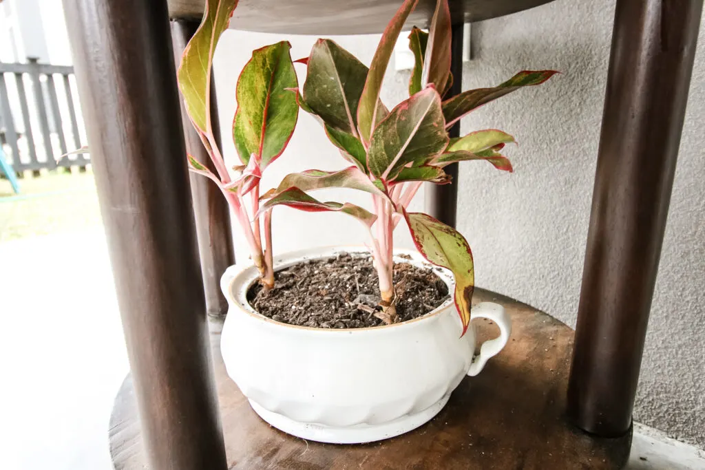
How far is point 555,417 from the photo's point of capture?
47 centimetres

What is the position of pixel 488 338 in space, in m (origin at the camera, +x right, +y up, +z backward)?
(0.19, -0.14, -0.62)

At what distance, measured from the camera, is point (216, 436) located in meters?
0.36

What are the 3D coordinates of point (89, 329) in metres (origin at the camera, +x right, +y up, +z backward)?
(-0.88, -0.32, -1.50)

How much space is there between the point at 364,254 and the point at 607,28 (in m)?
0.55

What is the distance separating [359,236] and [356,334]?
2.83 feet

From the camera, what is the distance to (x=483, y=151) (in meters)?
0.41

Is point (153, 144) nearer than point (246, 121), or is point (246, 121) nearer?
point (153, 144)

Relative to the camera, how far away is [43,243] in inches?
91.7

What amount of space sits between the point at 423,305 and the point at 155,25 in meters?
0.33

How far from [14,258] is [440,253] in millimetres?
2424

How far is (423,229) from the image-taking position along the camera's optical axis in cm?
38

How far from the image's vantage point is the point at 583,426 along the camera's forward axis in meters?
0.45

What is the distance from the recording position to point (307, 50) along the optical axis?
118cm

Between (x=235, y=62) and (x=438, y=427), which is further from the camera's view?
(x=235, y=62)

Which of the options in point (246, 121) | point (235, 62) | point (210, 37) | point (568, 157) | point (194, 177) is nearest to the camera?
point (210, 37)

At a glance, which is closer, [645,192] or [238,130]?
[645,192]

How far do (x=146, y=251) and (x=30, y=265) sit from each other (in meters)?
2.17

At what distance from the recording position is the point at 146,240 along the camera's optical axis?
0.29 meters

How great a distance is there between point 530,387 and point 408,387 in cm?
21

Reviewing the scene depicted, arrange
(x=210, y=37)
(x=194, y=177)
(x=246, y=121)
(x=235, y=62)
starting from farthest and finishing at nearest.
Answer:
(x=235, y=62) → (x=194, y=177) → (x=246, y=121) → (x=210, y=37)

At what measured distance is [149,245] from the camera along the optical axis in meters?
0.29

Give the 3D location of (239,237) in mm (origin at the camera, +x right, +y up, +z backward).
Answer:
(-378, -9, -1510)
